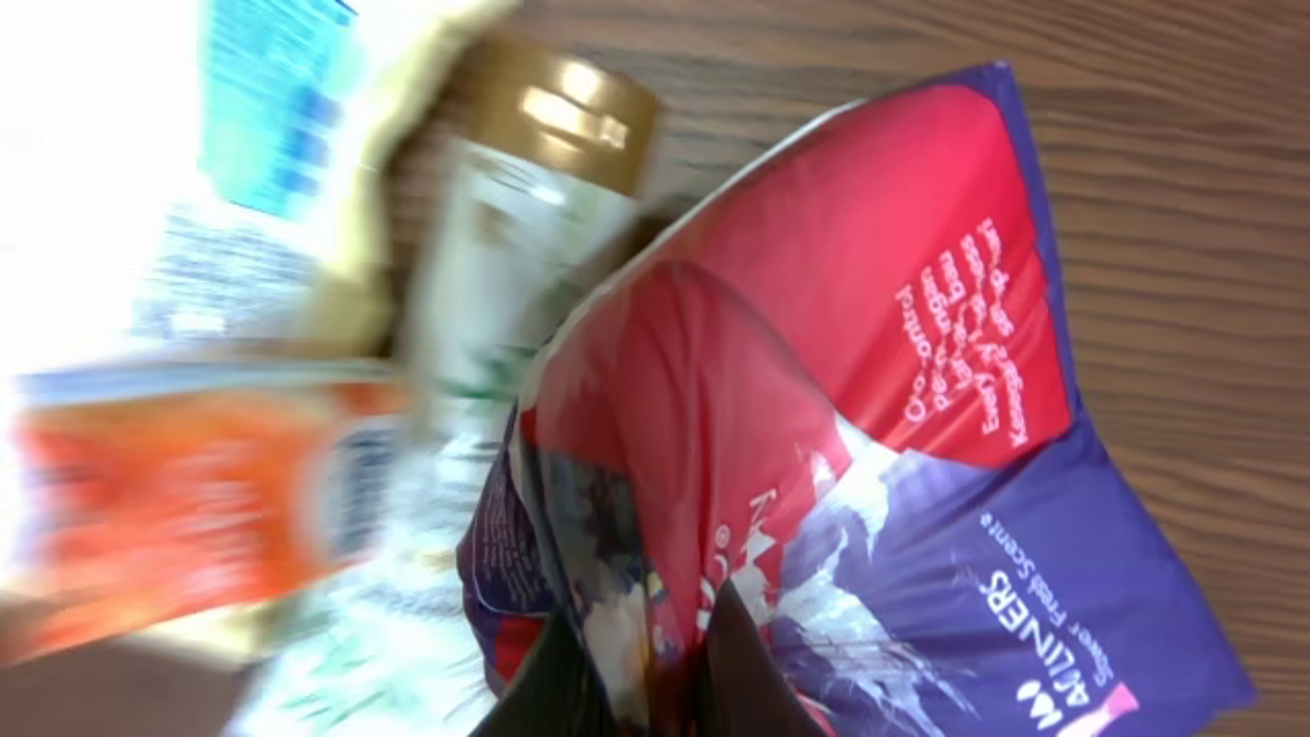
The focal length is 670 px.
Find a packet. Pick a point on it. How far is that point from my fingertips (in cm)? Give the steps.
Where the fingertips would meet: pixel (647, 609), depth ~ 9.5 cm
Packet: pixel (197, 478), depth ~ 13.8 cm
Forward = object depth - fingertip depth = 13.8 - 9.5 = 4.3 cm
Right of the fingertips ~ -9.5 cm
Down from the fingertips ~ -1.1 cm
Total distance = sqrt(forward**2 + right**2 + down**2) = sqrt(4.3**2 + (-9.5)**2 + (-1.1)**2) = 10.5 cm
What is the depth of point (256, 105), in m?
0.139
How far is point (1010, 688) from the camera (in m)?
0.206
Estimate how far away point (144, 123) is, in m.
0.145
